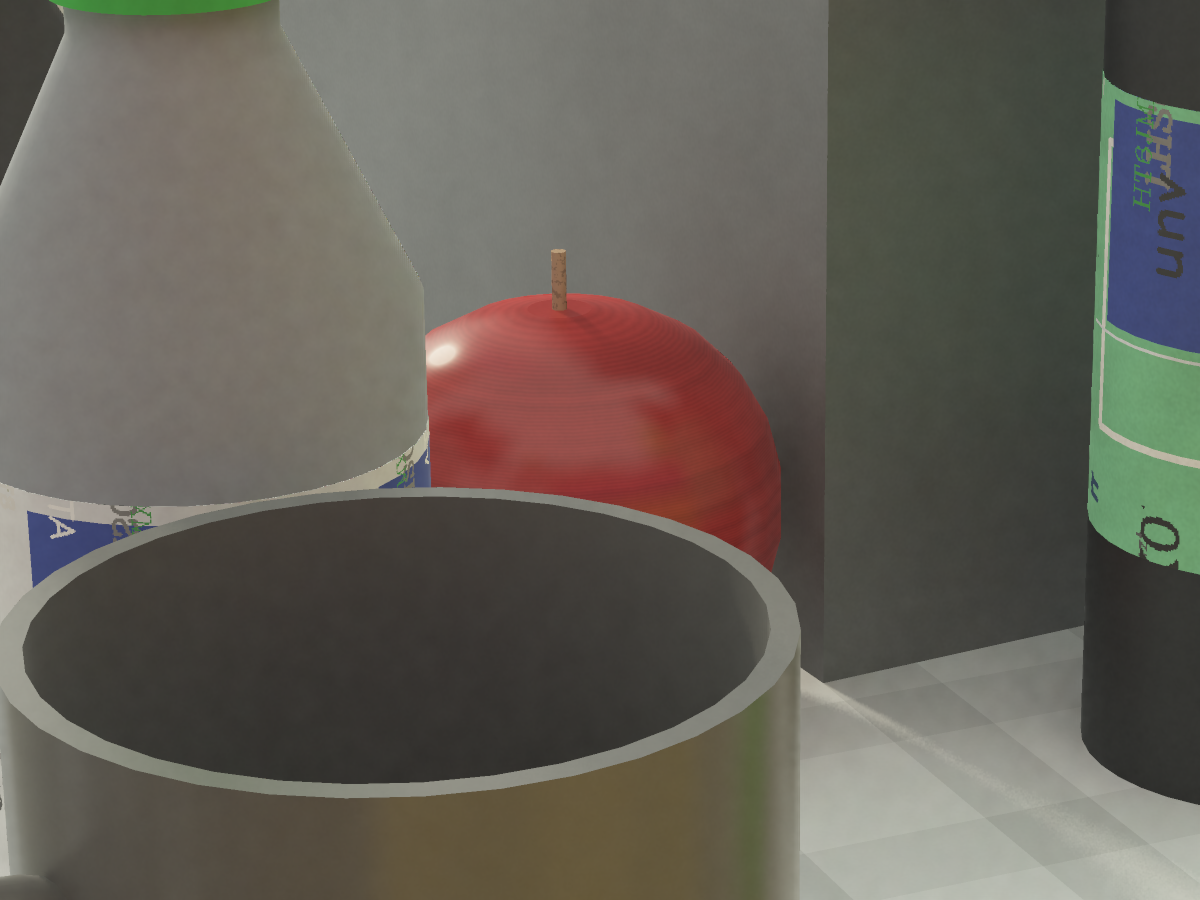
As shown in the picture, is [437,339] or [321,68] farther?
[321,68]

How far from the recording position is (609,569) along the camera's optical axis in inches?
15.04

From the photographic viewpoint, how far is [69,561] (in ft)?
1.358

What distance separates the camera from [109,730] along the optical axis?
1.229ft

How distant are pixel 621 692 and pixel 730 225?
24.0 centimetres

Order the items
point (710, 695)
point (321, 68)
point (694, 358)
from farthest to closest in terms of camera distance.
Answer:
point (321, 68)
point (694, 358)
point (710, 695)

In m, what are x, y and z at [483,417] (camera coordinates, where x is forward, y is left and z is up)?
(0.568, 0.019, 0.005)

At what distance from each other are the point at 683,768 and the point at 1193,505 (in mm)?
240

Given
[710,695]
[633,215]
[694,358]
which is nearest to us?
[710,695]

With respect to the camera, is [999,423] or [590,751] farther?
[999,423]

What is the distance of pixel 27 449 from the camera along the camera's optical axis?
1.352 ft

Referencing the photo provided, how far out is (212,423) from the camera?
0.406 metres

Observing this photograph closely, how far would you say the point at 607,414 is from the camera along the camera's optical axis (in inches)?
22.31

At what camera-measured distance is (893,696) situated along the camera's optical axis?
0.606 metres

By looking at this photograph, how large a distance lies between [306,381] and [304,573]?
3.1 cm

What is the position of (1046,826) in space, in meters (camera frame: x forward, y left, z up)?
(0.556, -0.072, -0.061)

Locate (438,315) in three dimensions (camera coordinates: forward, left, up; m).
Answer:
(0.742, 0.035, 0.029)

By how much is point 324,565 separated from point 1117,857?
7.90 inches

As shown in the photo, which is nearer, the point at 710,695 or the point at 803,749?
the point at 710,695

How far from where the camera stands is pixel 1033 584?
2.057ft

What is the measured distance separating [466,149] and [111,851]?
402 mm

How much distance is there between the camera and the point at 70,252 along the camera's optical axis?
407 mm
